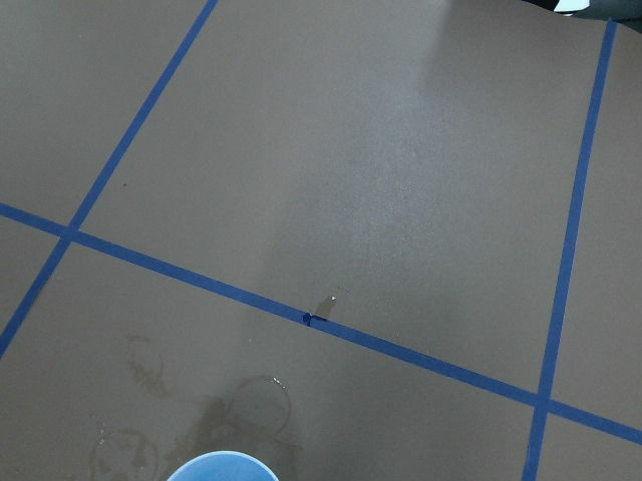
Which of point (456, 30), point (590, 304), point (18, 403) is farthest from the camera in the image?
point (456, 30)

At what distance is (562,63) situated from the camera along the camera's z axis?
46.1 centimetres

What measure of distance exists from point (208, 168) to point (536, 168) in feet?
0.96

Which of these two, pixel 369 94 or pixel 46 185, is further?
pixel 369 94

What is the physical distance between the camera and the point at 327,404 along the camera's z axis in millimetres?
342

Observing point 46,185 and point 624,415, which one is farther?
point 46,185

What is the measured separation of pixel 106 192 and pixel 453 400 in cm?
32.8

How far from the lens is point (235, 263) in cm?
37.7

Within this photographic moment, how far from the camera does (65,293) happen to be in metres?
0.36

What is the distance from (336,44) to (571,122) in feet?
0.78

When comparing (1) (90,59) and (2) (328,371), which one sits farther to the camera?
(1) (90,59)

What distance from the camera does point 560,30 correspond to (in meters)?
0.48

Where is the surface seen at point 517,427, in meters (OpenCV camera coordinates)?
(0.145, 0.140, 0.341)

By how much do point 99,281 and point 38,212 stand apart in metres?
0.08

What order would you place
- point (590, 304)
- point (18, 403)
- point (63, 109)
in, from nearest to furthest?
point (18, 403), point (590, 304), point (63, 109)

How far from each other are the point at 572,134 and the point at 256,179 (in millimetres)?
296

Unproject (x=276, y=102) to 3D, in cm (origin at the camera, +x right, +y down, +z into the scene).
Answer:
(-4.2, -12.8, 43.3)

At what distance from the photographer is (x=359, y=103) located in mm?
436

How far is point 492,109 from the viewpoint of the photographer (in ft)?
1.44

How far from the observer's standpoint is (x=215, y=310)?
1.192ft

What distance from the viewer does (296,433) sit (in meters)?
0.33

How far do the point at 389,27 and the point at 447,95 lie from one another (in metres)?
0.10

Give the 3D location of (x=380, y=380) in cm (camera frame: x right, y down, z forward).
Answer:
(4.5, 10.7, 34.9)
